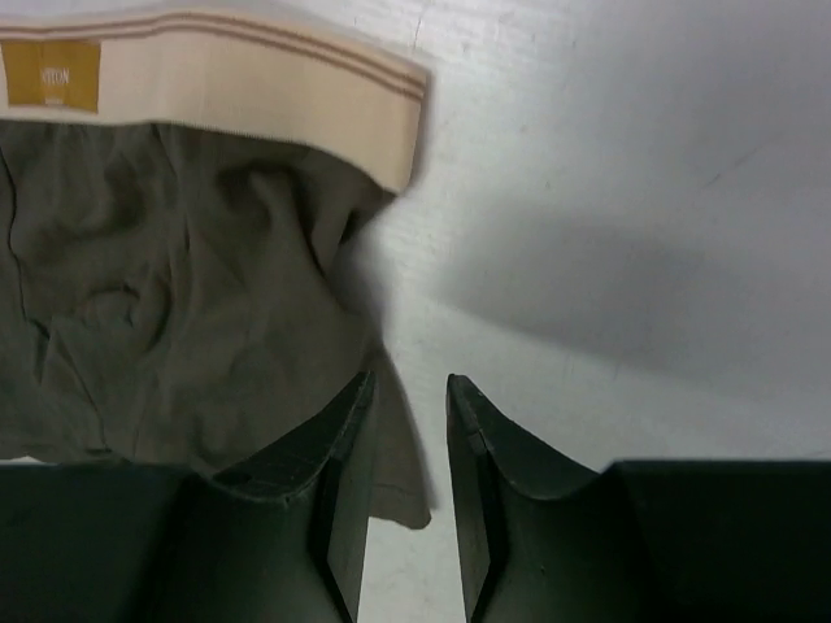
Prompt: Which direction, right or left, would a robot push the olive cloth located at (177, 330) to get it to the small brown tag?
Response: left

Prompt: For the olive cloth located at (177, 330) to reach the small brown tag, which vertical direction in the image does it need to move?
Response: up

